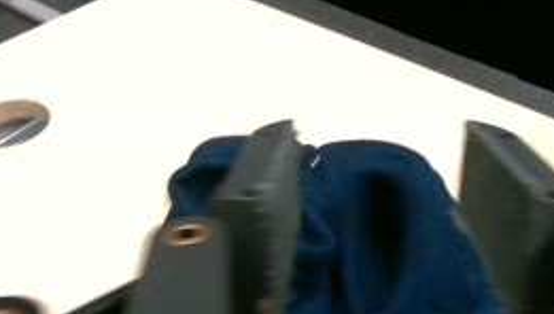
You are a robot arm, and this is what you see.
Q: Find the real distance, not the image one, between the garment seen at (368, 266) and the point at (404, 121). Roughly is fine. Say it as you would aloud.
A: eighteen centimetres
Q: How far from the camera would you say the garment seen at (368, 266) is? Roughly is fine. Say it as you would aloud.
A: twenty-two centimetres
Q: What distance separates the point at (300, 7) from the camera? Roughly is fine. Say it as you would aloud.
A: one hundred sixty-two centimetres
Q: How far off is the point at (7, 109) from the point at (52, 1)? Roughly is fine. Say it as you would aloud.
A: one hundred sixty centimetres
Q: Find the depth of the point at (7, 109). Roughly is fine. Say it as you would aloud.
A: thirty-five centimetres
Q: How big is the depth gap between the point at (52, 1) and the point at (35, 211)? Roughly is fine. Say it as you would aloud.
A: one hundred forty-five centimetres
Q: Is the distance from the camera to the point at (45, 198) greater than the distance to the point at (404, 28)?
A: no
